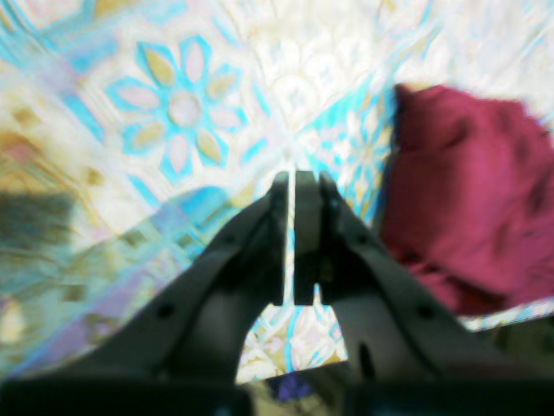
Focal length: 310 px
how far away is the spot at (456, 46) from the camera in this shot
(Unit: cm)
25.5 centimeters
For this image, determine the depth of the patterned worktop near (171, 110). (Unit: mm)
158 millimeters
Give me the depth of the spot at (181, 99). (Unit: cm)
16.0 centimeters
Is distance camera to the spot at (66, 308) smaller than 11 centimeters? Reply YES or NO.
NO
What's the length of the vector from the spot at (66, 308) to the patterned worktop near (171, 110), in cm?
10.2 centimeters
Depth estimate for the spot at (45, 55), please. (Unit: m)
0.135 meters
